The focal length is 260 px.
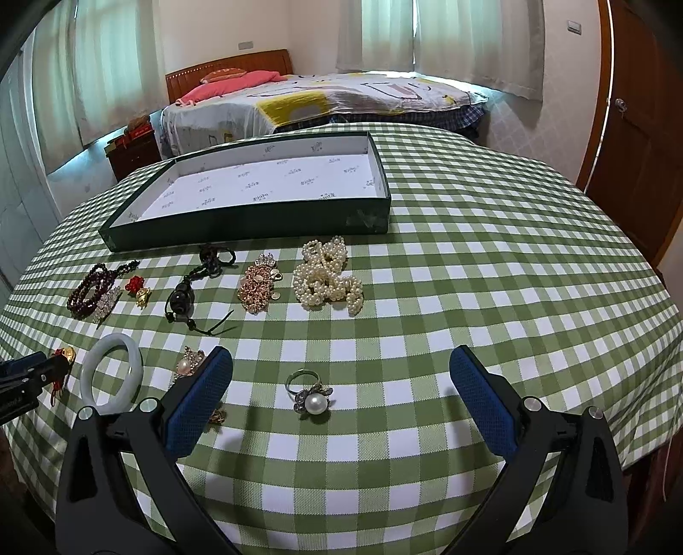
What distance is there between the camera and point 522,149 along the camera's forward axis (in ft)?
3.985

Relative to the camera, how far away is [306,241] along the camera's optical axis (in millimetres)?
219

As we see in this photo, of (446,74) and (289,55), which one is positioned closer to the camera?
(446,74)

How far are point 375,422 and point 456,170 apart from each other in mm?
339

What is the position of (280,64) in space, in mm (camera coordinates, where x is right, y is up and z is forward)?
(-667, 2296, 2130)

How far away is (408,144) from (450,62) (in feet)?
4.701

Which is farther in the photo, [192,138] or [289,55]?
[289,55]

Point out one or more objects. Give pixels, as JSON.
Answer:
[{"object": "pearl strand", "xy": [326, 278]}, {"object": "black pendant cord", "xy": [187, 294]}, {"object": "pearl ring", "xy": [311, 394]}]

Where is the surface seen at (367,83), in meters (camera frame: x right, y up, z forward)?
(0.116, 0.862, 0.950)

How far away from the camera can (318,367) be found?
140 mm

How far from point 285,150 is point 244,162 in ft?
0.225

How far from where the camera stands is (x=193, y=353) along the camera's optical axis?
0.133m

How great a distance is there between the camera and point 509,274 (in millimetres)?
182

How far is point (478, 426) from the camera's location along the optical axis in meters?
0.076

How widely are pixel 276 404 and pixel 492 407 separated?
0.341ft

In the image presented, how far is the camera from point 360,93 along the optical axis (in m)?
0.725

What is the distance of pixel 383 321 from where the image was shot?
159mm

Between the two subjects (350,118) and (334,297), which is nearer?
(334,297)
